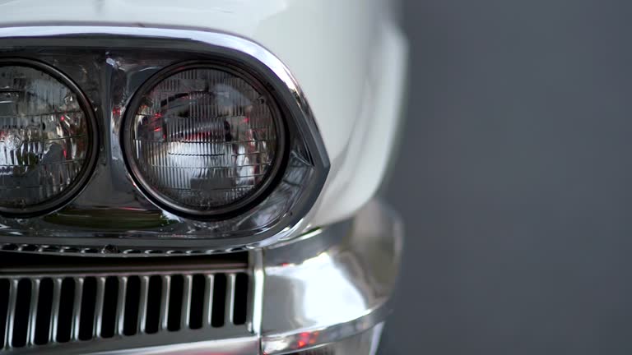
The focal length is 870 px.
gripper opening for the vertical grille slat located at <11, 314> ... 0.7 centimetres.
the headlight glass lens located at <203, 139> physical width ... 14.1 centimetres.
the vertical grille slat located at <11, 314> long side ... 6.7 centimetres.
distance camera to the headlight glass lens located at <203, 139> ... 78.3 centimetres.
